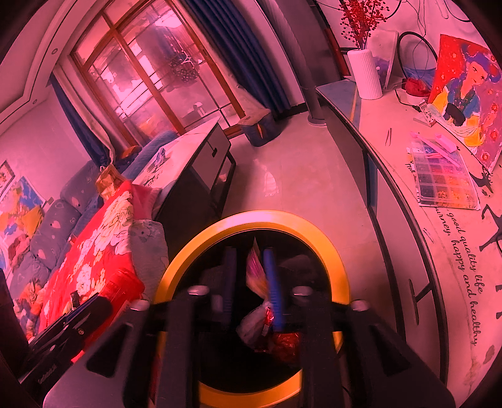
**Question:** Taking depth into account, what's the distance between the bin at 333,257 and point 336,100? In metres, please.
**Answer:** 0.706 meters

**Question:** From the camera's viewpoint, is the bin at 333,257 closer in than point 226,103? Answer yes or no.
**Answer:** yes

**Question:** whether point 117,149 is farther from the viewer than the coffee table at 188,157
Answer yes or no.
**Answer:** yes

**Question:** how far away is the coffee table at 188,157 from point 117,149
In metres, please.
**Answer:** 2.029 meters

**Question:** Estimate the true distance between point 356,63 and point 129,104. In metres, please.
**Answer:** 2.674 meters

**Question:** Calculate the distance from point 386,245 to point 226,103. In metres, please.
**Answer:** 2.104 meters

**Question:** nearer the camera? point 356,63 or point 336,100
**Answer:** point 356,63

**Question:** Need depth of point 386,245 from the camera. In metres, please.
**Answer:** 0.464 meters

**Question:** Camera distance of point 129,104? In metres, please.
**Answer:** 1.975 meters

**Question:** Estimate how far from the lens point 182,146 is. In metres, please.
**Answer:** 1.198 meters

